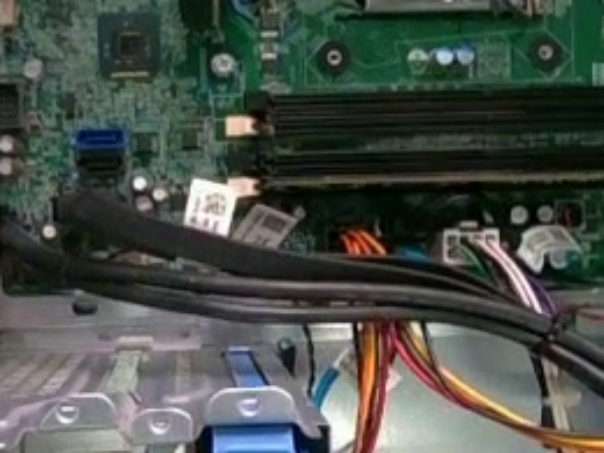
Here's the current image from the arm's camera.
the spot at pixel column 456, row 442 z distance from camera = 34.8 cm
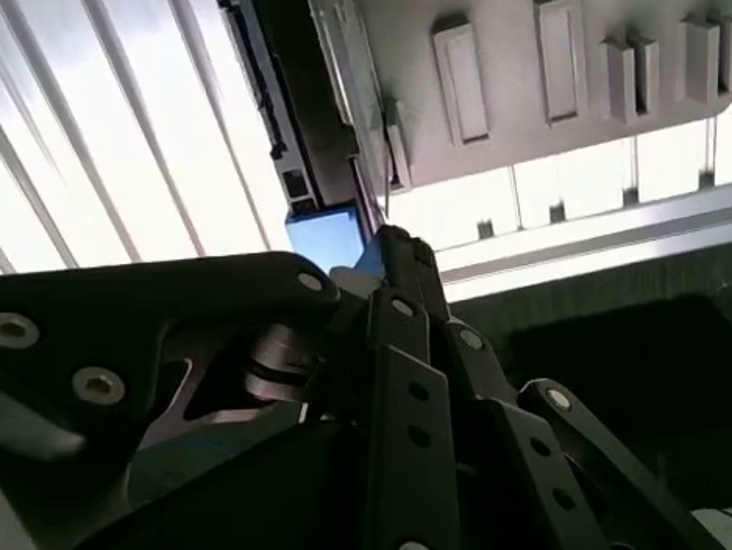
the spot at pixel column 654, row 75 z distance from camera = 28.0 cm
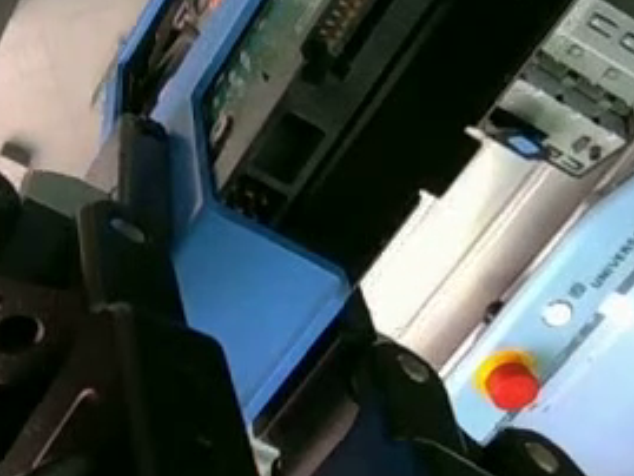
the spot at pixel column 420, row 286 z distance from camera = 60.4 cm
